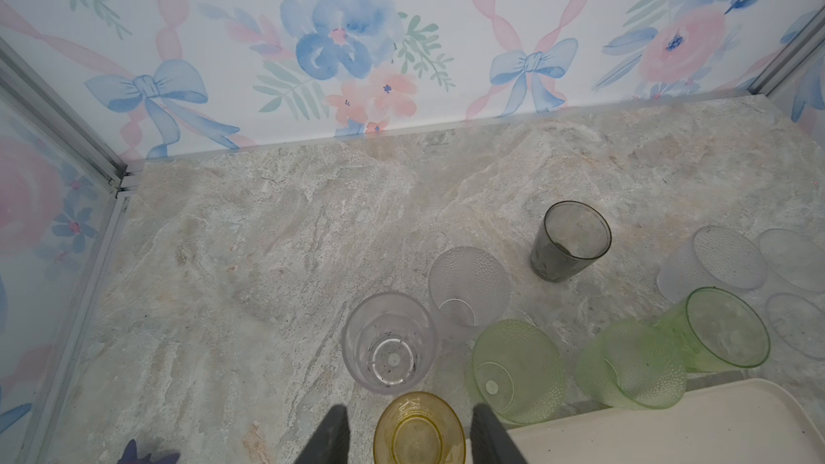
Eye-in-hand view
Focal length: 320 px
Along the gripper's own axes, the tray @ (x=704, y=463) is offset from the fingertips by 29 cm right, 24 cm down and 12 cm forward.
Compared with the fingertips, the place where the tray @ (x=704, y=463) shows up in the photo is lower.
